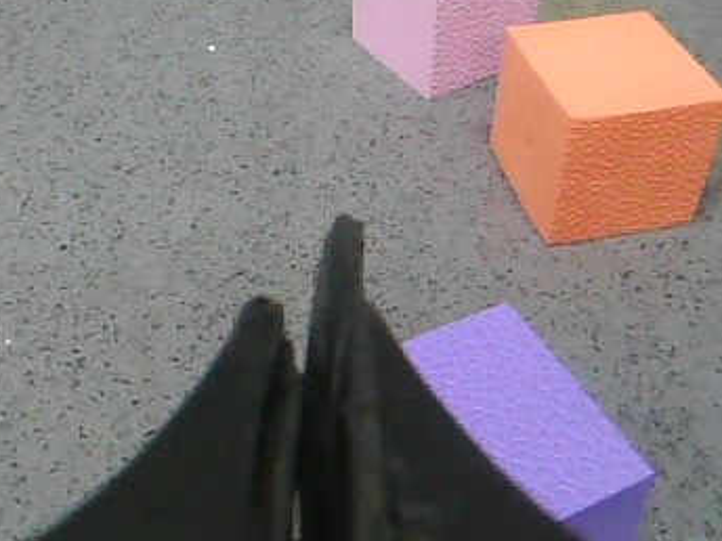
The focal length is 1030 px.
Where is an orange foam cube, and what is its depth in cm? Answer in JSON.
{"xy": [609, 116], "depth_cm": 34.9}
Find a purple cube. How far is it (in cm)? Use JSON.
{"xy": [513, 397], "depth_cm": 25.7}
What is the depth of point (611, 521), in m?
0.243
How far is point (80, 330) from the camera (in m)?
0.352
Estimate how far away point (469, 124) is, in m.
0.444
